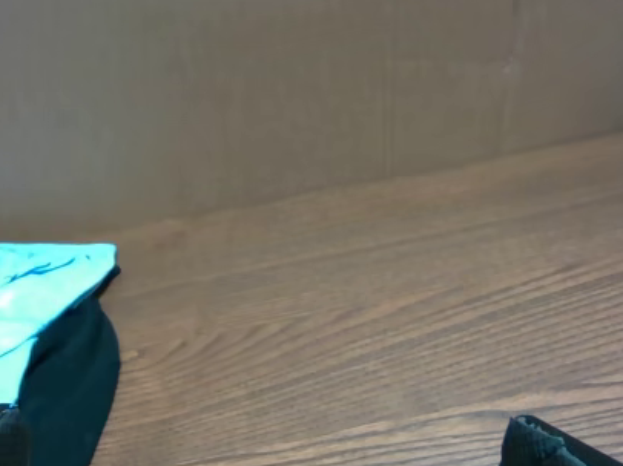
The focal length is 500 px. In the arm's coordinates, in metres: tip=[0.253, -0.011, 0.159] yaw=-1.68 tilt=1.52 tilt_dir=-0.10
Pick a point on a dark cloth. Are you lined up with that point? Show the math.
Dark cloth: pixel (68, 402)
Where the gripper would land if it went straight down: below the picture
Offset right in the picture ≈ -0.166 m
Offset up in the picture ≈ 0.188 m
Picture right, in the arm's axes = (cos(yaw), sin(yaw)) = (cos(-1.68), sin(-1.68)) = (-0.109, -0.994)
Picture up, in the arm's axes = (-sin(yaw), cos(yaw)) = (0.994, -0.109)
Move = offset right × picture right + offset up × picture up = -0.166 × (-0.109, -0.994) + 0.188 × (0.994, -0.109) = (0.205, 0.145) m
Goal = tip + move = (0.253, -0.011) + (0.205, 0.145) = (0.458, 0.134) m
Distance to move = √(0.205² + 0.145²) = 0.251 m
Lined up (within 0.02 m)? 0.251 ≥ 0.02, so no
